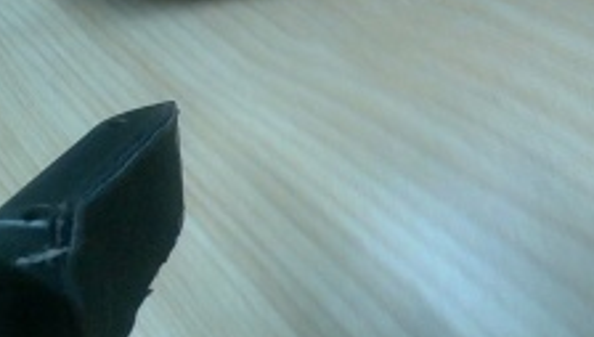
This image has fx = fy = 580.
Operator: How long would a straight line from the point at [433, 187] to the point at [579, 261] be in cm?
Robot: 4.5 cm.
Operator: How long would a straight line from the point at [505, 261] to the point at [157, 285] be in cm?
Robot: 9.6 cm.
Operator: How long would a straight line from the point at [452, 279] to the point at [513, 314] be in cm?
Robot: 1.7 cm.
Operator: Is the point at [579, 261] out past 30 cm from the camera? Yes or no?
Robot: No.
Operator: In terms of distance to the camera, which is greater: the point at [513, 314] or the point at [433, 187]?
Robot: The point at [433, 187].
Operator: what is the distance from camera to the point at [515, 88] minus the distance to the point at [505, 261]
(Unit: cm)
Robot: 3.3 cm.
Operator: how far away is the point at [157, 285] from the camera in this shot
(Unit: cm)
Robot: 16.9 cm.
